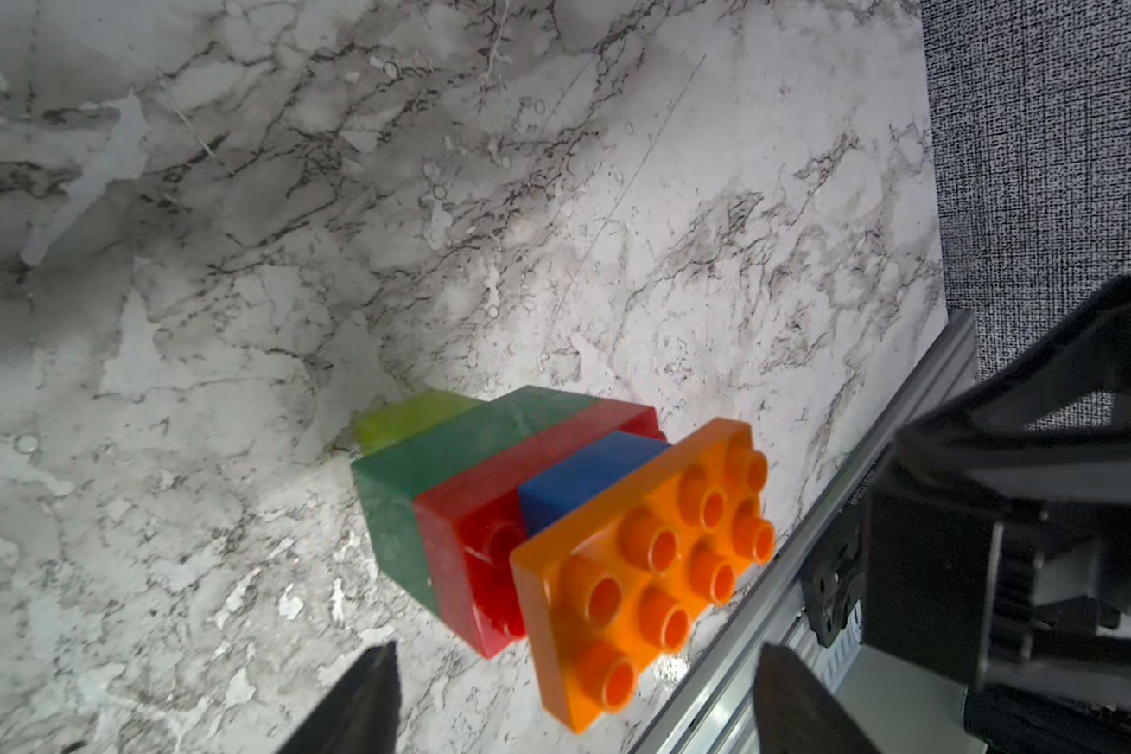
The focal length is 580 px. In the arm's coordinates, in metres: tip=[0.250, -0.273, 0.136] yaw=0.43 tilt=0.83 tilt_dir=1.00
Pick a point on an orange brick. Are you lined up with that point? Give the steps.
Orange brick: pixel (647, 578)
Spot straight below the gripper: (538, 651)
Gap right in the image ~ 0.021 m
Gap up in the image ~ 0.008 m
Image right, in the arm's axes = (cos(yaw), sin(yaw)) = (cos(0.43), sin(0.43)) = (0.909, 0.417)
Image up, in the arm's axes = (-sin(yaw), cos(yaw)) = (-0.417, 0.909)
Move = gap right * image right + gap up * image up = 0.021 * (0.909, 0.417) + 0.008 * (-0.417, 0.909) = (0.016, 0.016) m
Goal = tip + move = (0.250, -0.273) + (0.016, 0.016) = (0.266, -0.257) m
Distance to move = sqrt(0.016**2 + 0.016**2) = 0.023 m
Lined up (within 0.02 m)? 0.023 >= 0.02, so no
